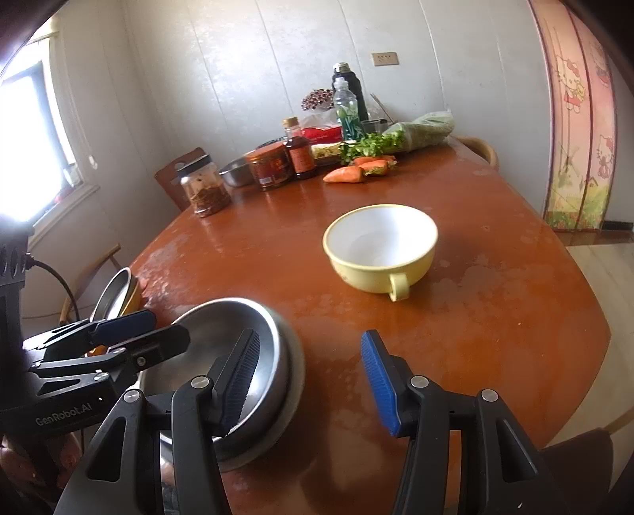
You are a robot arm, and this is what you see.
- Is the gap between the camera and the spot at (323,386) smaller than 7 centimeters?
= No
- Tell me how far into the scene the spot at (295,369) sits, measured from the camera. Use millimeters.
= 146
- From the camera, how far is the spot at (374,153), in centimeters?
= 47.4
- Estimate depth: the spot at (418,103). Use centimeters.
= 92.6
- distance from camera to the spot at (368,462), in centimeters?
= 12.3
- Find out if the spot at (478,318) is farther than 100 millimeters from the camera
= Yes
